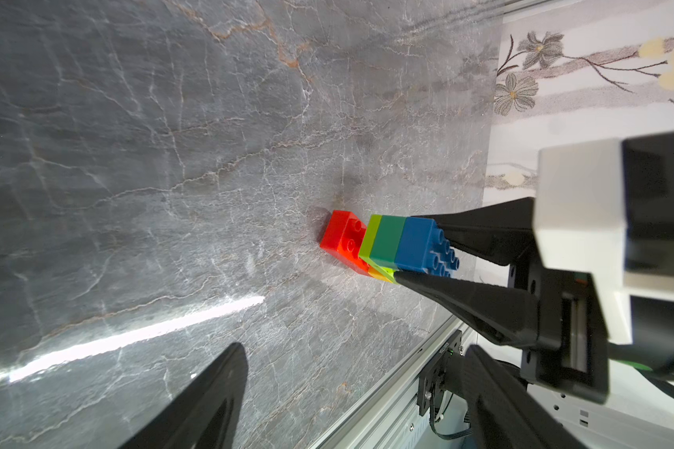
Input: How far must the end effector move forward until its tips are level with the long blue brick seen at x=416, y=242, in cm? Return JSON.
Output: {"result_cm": 8}
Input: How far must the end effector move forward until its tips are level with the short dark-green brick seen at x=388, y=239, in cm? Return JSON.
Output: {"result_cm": 10}
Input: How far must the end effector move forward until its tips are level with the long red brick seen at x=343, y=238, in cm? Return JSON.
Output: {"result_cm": 11}
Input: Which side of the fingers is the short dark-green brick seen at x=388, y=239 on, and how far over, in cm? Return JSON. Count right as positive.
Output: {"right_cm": 3}
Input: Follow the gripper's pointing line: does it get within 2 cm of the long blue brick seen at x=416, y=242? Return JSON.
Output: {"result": false}
